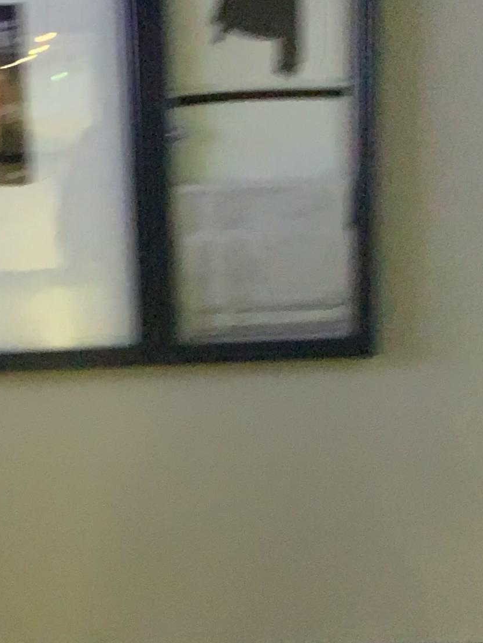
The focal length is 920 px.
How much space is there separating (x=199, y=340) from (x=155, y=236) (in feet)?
0.94

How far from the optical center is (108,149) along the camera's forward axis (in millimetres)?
2166

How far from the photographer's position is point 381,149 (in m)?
2.20

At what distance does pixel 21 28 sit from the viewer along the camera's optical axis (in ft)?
6.80

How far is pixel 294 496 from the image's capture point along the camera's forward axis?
7.89 ft

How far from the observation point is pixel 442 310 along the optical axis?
7.59 ft

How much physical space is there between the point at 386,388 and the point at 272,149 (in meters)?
0.66

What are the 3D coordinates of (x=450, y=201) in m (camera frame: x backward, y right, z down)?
(-2.25, 0.51, -0.29)

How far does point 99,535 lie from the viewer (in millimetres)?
2397

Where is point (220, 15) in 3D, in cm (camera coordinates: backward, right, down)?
(-210, -5, -71)

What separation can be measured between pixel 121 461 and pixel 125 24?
42.5 inches

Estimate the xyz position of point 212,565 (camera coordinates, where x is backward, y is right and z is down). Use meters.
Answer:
(-2.44, -0.08, 0.63)

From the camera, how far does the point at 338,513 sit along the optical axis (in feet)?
7.96

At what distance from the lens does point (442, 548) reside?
8.10 ft

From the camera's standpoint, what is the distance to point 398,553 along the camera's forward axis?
2.46 meters
